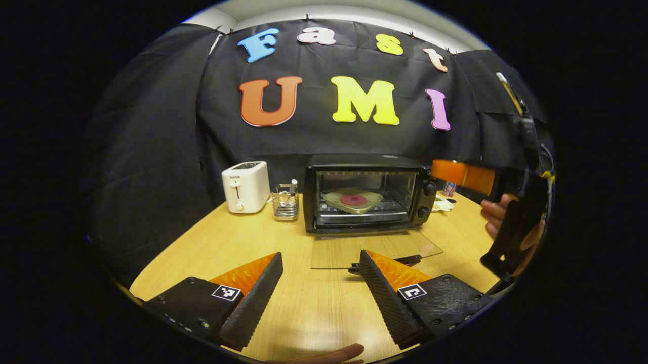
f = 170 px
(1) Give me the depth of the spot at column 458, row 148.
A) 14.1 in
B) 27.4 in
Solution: B) 27.4 in
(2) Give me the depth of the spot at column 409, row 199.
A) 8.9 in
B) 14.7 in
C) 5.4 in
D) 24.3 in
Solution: B) 14.7 in
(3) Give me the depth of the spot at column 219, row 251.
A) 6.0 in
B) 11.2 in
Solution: B) 11.2 in
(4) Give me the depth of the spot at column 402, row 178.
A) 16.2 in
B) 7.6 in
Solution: A) 16.2 in
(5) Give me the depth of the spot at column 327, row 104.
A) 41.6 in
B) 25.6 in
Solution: B) 25.6 in
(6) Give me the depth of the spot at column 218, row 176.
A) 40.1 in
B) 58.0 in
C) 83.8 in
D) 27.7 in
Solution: D) 27.7 in
